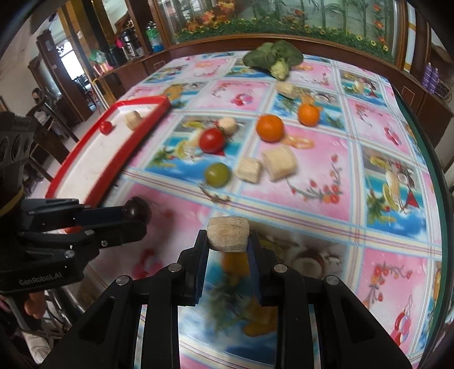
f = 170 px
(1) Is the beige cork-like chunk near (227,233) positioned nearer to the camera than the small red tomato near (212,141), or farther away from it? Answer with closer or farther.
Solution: closer
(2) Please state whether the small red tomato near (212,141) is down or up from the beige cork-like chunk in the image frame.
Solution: up
